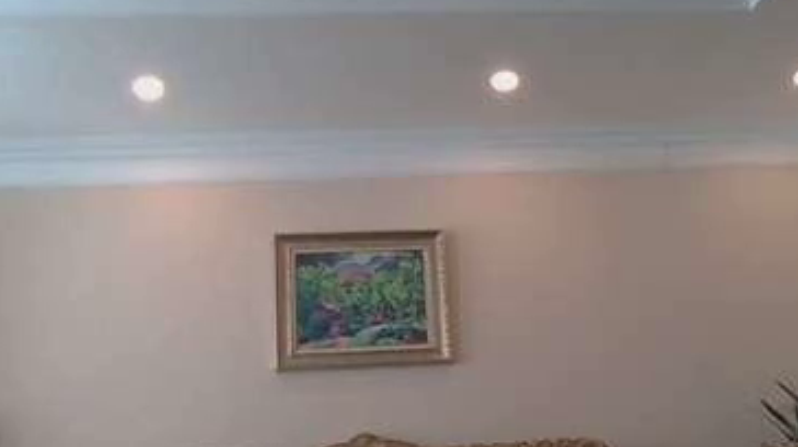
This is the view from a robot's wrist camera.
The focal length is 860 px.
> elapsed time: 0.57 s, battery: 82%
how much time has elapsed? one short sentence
0.57 s has elapsed.
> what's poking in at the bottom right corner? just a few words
dark, spiky plant leaves
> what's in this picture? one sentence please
a pale wall with a framed, mostly green painting on it, white molding above and round lights in the ceiling.
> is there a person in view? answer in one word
no
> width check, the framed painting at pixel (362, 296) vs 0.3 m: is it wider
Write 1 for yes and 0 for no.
1
